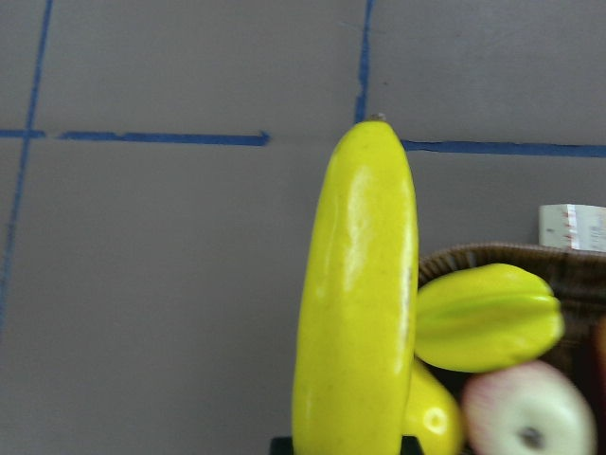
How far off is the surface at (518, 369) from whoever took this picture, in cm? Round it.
28

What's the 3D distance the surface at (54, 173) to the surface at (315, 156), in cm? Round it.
31

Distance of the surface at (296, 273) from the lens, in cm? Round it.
41

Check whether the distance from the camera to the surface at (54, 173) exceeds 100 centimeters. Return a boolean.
false

